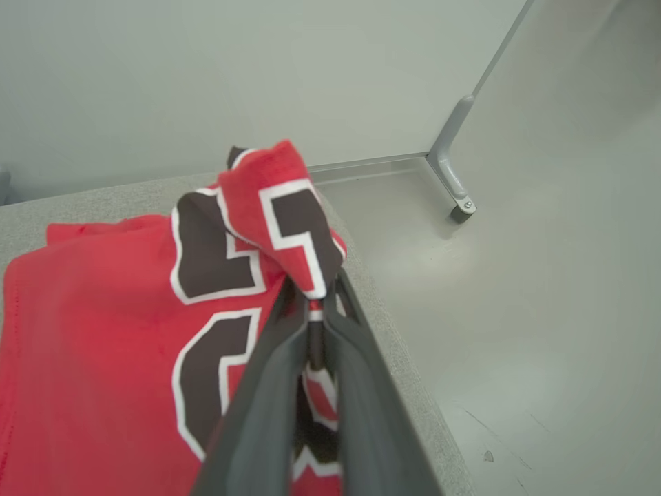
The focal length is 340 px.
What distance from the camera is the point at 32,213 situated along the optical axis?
0.907 feet

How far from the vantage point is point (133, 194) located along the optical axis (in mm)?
318

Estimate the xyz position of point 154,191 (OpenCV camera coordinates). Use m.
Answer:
(-0.177, -0.057, 0.326)

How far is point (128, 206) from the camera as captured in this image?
305 mm

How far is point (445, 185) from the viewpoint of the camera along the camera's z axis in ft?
2.890

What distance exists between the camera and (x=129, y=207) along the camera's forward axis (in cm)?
30.3

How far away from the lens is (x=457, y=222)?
2.835 feet

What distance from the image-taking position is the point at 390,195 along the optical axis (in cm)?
87.5

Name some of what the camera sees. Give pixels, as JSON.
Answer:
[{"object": "pale wall", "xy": [173, 83]}]

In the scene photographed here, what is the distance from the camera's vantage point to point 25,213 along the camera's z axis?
275 mm
